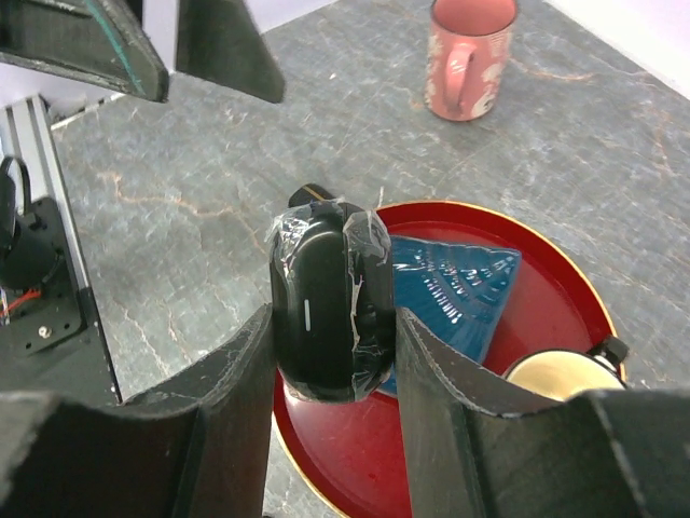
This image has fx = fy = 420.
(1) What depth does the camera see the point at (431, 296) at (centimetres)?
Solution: 38.4 cm
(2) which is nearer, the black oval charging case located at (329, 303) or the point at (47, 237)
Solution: the black oval charging case located at (329, 303)
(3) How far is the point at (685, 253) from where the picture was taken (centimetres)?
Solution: 40.5 cm
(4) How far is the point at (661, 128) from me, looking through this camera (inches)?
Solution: 18.7 in
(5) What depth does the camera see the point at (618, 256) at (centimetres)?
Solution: 41.0 cm
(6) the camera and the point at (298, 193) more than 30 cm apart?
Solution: yes
